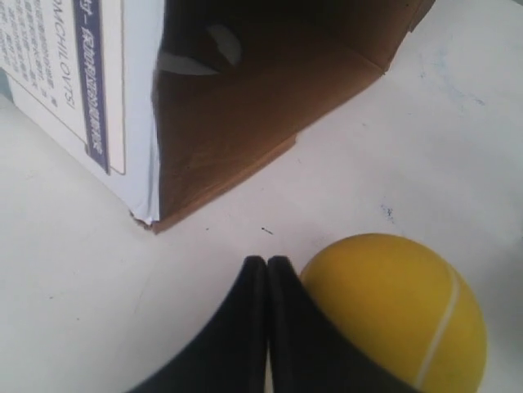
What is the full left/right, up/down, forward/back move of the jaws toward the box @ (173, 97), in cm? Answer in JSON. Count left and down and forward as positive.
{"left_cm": 4.8, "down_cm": -3.6, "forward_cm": 11.8}
